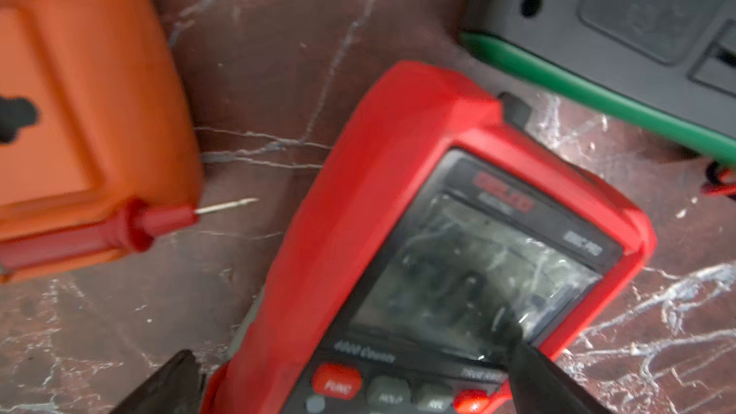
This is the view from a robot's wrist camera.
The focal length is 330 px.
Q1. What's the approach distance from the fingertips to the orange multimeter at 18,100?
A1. 1 centimetre.

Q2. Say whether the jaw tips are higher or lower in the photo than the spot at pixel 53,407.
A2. In the photo, the jaw tips appear higher than the spot at pixel 53,407.

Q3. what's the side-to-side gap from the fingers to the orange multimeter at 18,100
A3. Roughly 8 centimetres to the left.

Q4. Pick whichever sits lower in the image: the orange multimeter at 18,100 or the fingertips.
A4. The fingertips are lower in the image.

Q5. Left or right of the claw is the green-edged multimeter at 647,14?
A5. Right.

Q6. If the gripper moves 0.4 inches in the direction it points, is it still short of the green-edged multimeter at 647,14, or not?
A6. Yes.

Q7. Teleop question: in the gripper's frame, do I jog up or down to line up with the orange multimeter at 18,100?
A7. It's up in the gripper's frame.

